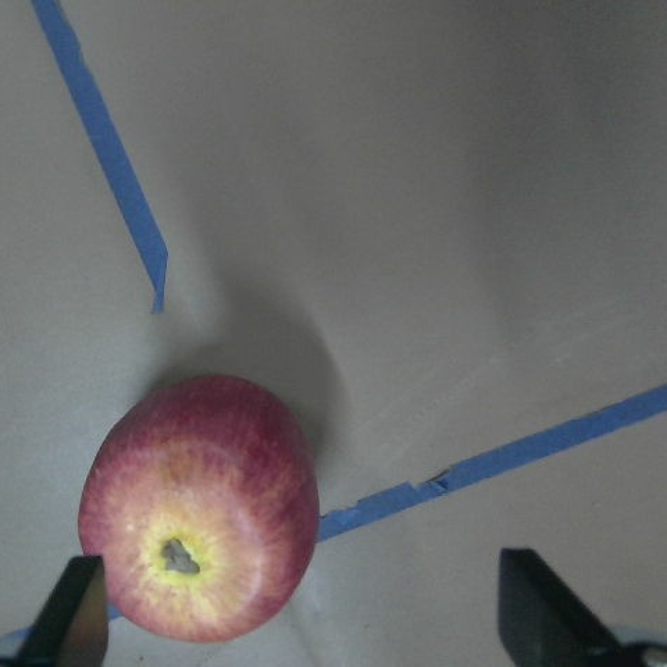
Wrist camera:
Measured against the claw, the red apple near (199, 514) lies left.
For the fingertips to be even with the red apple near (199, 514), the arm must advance 0.015 m.
